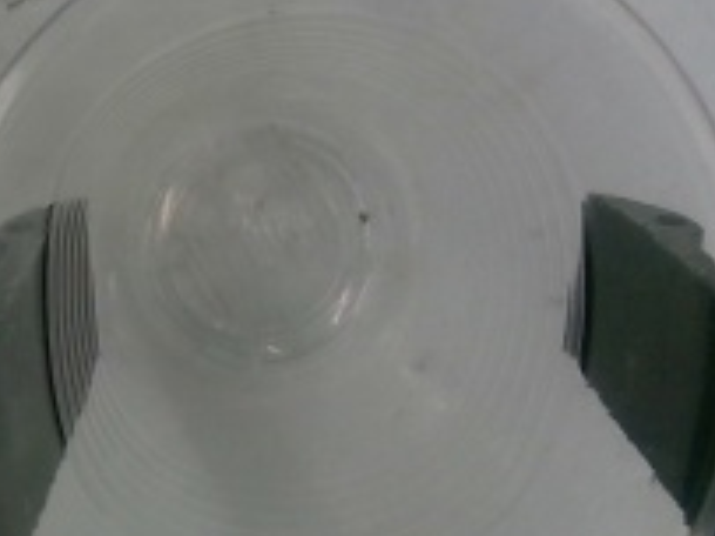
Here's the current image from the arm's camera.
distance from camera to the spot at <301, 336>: 157 mm
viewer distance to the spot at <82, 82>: 139 mm
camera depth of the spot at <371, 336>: 160 mm
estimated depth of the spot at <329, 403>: 159 mm
